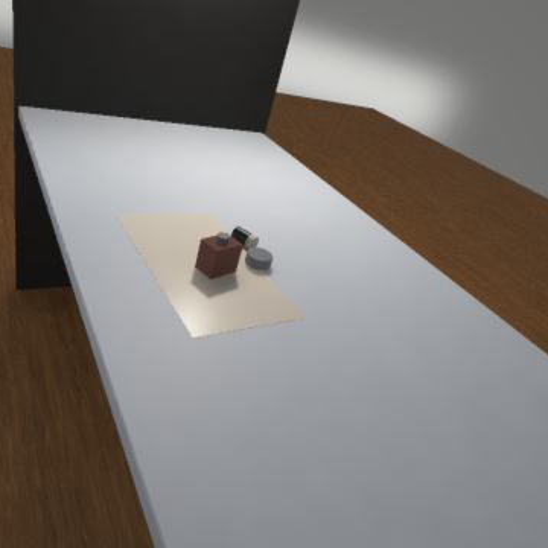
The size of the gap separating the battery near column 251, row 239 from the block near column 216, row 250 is 0.079 meters.
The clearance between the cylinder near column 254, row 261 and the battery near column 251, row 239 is 0.020 meters.
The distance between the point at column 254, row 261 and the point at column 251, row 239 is 0.070 meters.
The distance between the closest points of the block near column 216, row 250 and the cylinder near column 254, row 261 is 0.036 meters.
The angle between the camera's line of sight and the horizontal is 30°.
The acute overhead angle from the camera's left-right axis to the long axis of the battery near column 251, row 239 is 35°.
